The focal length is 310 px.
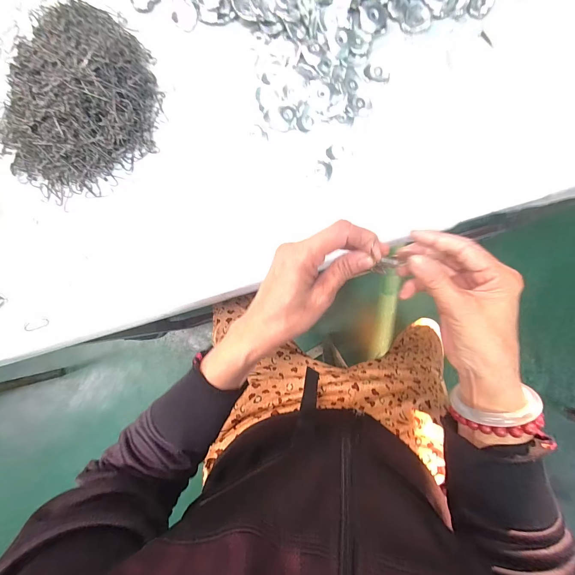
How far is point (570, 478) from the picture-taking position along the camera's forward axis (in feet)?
3.67

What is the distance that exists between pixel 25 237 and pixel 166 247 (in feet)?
0.64

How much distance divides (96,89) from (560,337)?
1483 mm

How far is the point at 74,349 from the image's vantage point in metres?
1.26

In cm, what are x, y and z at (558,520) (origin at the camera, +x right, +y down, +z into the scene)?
(21.4, 18.4, 24.3)

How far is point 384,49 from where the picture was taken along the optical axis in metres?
0.41

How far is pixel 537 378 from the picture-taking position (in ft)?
3.70

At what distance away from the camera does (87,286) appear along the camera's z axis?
430mm

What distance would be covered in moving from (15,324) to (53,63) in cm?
34.4

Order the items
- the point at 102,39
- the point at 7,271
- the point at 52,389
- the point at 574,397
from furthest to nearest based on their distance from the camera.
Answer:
the point at 52,389 → the point at 574,397 → the point at 7,271 → the point at 102,39

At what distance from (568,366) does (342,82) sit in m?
1.28

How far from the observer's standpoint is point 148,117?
1.387 ft

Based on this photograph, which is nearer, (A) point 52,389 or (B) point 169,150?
(B) point 169,150

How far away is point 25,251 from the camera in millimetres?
430

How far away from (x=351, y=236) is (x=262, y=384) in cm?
32.2

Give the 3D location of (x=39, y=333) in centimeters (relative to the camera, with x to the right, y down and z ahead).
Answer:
(-34.1, 6.3, 42.1)

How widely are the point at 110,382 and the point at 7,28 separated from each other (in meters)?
1.13

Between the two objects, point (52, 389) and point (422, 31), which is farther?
point (52, 389)

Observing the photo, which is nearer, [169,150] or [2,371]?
[169,150]

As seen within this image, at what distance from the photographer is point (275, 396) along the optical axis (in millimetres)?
455

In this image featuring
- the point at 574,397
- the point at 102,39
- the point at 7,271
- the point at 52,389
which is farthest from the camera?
the point at 52,389

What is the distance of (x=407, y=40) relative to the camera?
40.9cm

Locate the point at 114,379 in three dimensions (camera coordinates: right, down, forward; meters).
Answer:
(-0.692, 0.370, 1.229)
